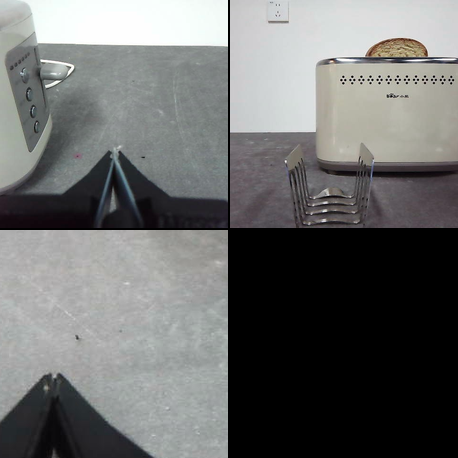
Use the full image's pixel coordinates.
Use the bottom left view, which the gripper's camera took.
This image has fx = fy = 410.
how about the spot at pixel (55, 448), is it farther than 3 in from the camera Yes
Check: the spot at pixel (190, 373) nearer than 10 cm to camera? No
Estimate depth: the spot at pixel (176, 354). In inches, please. 10.3 in
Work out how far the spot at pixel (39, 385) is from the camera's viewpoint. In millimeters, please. 119 mm
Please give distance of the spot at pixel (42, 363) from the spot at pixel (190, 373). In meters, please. 0.086 m
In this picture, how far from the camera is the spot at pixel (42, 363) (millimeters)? 249 mm
